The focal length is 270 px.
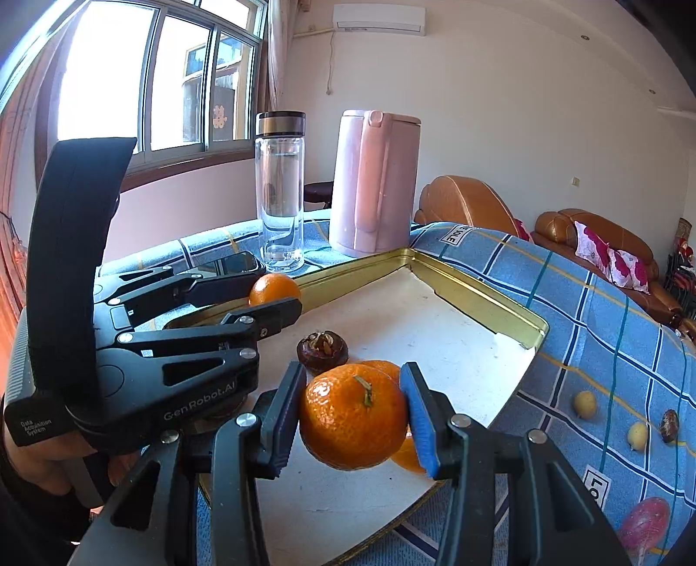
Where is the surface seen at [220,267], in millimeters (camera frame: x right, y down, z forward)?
(-186, -47, 347)

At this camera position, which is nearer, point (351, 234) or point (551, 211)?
point (351, 234)

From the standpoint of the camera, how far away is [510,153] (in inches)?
73.39

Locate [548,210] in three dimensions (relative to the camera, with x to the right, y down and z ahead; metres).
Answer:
(1.970, -0.892, 2.018)

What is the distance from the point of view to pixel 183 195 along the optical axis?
114.2 cm

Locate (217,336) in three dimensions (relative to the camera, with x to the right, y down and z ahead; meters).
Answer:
(-0.060, 0.016, 0.108)

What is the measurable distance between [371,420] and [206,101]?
1869mm

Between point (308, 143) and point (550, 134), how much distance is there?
2356 mm

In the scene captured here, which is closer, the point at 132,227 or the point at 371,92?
the point at 132,227

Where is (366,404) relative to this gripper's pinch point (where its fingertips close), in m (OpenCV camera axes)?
(0.005, 0.002, -0.037)

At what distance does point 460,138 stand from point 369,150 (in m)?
2.269

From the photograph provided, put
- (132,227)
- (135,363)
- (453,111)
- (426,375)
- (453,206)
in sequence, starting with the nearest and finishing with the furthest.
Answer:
1. (135,363)
2. (426,375)
3. (132,227)
4. (453,206)
5. (453,111)

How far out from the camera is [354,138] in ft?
1.066

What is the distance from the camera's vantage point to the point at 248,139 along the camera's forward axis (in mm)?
1738

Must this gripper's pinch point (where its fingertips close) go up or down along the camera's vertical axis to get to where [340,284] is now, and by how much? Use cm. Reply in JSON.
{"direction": "up", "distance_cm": 5.2}

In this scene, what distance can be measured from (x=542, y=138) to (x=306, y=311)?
2.779 metres

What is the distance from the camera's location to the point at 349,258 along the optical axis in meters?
0.408

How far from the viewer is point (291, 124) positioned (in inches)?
10.50

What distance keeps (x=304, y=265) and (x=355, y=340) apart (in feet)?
0.581

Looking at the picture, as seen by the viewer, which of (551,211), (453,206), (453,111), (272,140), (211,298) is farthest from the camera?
(551,211)

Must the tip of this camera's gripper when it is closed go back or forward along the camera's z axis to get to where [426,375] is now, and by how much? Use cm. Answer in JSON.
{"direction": "forward", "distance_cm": 8.1}

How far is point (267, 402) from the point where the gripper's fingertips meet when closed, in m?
0.050

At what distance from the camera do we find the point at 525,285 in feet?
1.015

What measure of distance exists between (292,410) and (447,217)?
1468 mm

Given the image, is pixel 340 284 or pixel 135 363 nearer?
pixel 135 363

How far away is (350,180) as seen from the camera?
0.358 meters

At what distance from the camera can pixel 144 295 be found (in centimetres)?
12.1
